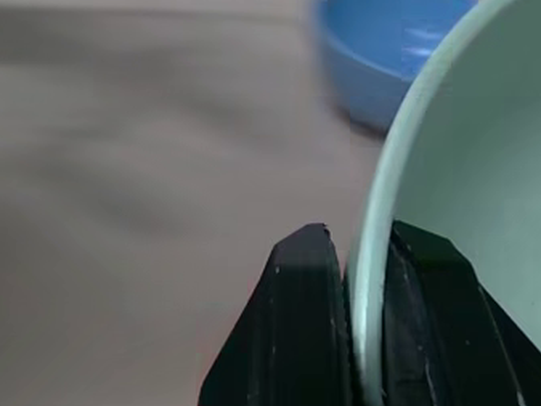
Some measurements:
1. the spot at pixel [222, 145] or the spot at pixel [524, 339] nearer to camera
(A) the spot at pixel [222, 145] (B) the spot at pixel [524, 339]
B
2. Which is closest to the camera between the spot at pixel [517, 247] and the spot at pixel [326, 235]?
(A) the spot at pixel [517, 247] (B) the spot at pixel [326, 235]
B
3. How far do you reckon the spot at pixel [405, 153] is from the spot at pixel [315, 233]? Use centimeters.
1.5cm
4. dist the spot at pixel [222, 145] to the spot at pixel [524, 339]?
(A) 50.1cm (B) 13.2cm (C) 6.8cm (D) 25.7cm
D
